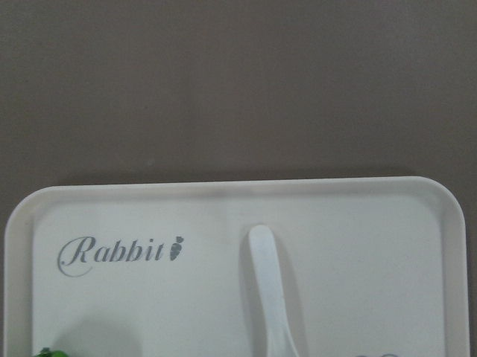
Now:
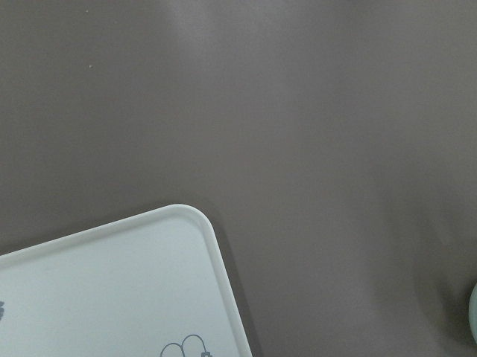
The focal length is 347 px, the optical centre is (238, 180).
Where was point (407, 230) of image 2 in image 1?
out of view
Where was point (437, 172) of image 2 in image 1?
out of view
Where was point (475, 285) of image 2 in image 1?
out of view
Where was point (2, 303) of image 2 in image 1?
[181, 240]
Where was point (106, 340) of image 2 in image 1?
[288, 323]
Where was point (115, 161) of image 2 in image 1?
[352, 101]
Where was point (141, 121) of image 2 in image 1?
[398, 56]
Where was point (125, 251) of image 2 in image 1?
[337, 220]
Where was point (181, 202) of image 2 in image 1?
[422, 178]
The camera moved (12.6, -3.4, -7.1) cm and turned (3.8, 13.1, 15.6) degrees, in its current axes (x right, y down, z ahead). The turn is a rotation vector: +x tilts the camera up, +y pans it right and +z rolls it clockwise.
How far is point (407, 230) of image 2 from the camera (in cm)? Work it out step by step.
Match in image 1: out of view, so can't triangulate
Depth by eye: about 38.8 cm
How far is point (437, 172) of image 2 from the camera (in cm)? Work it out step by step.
Match in image 1: out of view, so can't triangulate
Depth by eye: about 40.6 cm
